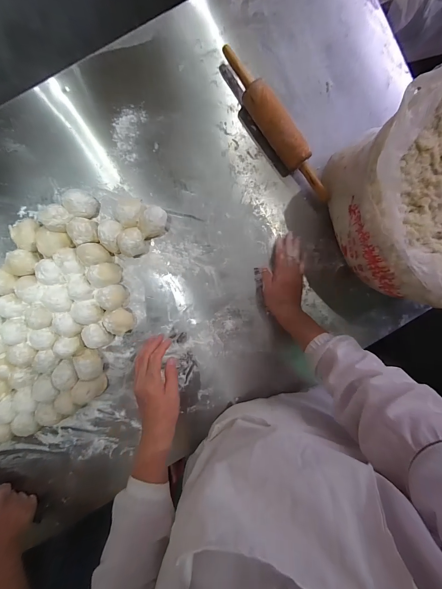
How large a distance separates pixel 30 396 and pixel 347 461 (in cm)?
55.3

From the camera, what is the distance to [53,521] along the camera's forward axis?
0.563 m

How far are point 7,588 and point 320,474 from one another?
659 millimetres

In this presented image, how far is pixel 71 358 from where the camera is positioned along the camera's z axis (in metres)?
0.519

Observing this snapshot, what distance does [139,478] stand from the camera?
0.395 metres

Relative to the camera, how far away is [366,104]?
54.2 centimetres

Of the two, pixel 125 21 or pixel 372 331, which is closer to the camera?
pixel 372 331

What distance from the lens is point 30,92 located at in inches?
21.50

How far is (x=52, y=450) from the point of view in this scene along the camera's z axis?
0.577 m

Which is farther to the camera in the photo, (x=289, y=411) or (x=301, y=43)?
(x=301, y=43)

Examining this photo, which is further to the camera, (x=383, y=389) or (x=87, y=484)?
(x=87, y=484)

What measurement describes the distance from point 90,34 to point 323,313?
1682 mm

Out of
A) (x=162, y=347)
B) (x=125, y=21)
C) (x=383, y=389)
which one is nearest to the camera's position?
(x=383, y=389)

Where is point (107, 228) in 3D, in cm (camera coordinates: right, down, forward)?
(-20.8, -12.0, 48.2)

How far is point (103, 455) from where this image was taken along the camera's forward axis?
57.6 centimetres

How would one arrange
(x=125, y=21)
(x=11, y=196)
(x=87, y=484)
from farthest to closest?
(x=125, y=21) → (x=87, y=484) → (x=11, y=196)

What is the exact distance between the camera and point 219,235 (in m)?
0.549

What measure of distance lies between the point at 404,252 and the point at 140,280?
1.506 ft

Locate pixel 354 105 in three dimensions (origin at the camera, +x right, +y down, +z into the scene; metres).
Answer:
(0.277, -0.393, 0.545)

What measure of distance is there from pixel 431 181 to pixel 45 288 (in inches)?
26.73

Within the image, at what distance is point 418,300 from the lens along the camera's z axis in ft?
1.376

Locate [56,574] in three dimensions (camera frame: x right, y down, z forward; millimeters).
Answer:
(-372, 633, 594)

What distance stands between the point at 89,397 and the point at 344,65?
2.762 ft
